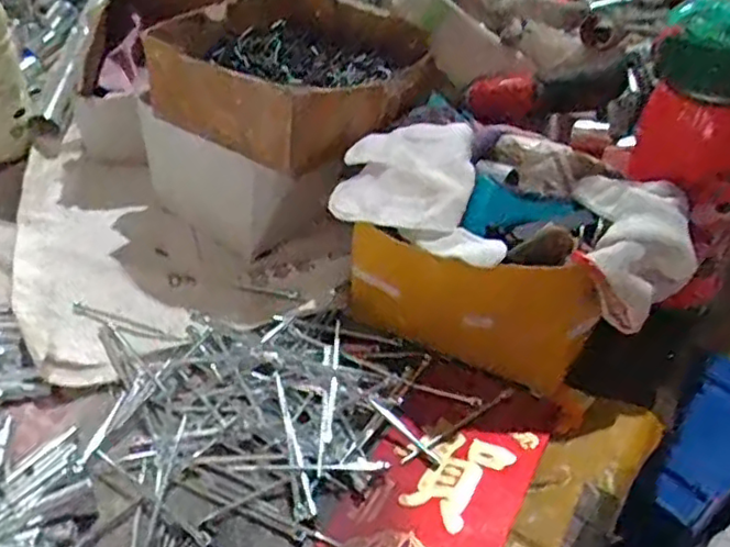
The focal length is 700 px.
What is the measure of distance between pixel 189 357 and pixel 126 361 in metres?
0.041

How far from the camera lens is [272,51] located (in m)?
0.561

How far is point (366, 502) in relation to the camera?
38.8cm

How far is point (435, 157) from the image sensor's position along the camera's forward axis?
456mm

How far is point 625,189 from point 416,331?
163 mm

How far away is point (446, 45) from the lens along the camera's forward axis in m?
0.706

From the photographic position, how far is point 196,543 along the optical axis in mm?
367

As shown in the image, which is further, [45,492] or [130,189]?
[130,189]

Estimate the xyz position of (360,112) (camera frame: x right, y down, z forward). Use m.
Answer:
(-0.003, -0.110, 0.480)

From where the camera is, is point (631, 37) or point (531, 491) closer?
point (531, 491)

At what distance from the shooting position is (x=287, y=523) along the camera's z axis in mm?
379

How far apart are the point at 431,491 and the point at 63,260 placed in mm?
333

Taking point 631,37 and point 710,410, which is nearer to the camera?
point 631,37

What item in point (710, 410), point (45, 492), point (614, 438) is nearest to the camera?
point (45, 492)

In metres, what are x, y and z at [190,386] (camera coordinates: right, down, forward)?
(-0.111, 0.072, 0.447)

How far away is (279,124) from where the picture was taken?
445mm

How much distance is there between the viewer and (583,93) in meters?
0.611

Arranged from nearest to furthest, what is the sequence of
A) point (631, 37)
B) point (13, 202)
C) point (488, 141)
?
point (488, 141)
point (13, 202)
point (631, 37)

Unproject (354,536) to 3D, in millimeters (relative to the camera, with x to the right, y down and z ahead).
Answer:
(-6, 140, 373)

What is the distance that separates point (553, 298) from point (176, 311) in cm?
25.9

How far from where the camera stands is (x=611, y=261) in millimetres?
401

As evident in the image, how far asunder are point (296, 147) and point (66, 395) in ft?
0.709

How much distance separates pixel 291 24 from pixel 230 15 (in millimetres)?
54
